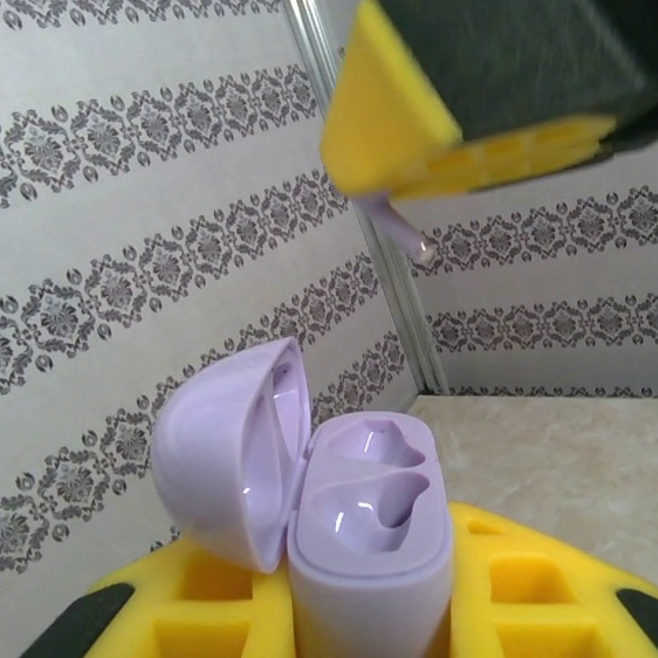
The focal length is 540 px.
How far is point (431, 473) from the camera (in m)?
0.077
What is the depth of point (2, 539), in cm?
42.7
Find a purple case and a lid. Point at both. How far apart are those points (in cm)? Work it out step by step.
Purple case: at (350, 496), depth ≈ 7.3 cm
Lid: at (232, 432), depth ≈ 5.9 cm
Offset in the image plane ≈ 1.7 cm
Depth offset = 7.3 - 5.9 = 1.4 cm
Total distance = √(offset in the image plane² + depth offset²) = √(1.7² + 1.4²) = 2.2 cm
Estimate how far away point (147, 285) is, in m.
0.537
